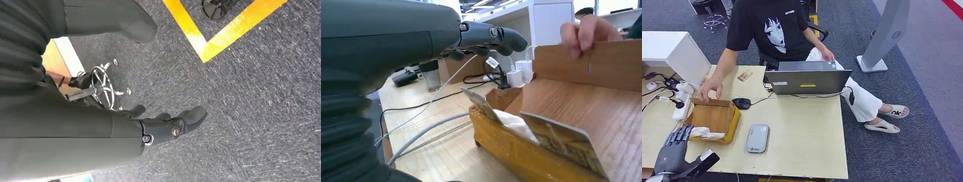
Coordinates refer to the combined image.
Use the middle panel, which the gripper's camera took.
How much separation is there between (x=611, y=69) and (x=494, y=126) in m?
0.168

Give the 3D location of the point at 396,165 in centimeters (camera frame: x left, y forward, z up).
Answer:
(13.7, 25.2, -11.5)

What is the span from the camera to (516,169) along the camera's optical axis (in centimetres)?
18.7

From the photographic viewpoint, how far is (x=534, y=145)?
0.150m

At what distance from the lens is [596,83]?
8.90 inches

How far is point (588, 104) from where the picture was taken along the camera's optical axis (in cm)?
20.8

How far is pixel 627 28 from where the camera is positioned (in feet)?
6.233

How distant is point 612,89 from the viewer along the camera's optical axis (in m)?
0.211

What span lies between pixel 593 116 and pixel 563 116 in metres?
0.033

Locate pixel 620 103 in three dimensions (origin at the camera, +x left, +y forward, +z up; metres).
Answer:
(-0.163, 0.190, -0.014)

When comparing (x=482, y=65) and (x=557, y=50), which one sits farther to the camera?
(x=482, y=65)

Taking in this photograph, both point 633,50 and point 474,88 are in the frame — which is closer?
point 633,50

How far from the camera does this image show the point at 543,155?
14.1cm

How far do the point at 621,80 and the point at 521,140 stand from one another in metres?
0.155

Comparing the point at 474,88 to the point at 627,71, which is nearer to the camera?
the point at 627,71

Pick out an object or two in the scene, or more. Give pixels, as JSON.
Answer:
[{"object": "white crumpled paper", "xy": [514, 123]}]

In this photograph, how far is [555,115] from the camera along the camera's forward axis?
0.215 meters

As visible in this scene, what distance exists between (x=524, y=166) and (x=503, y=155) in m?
0.035
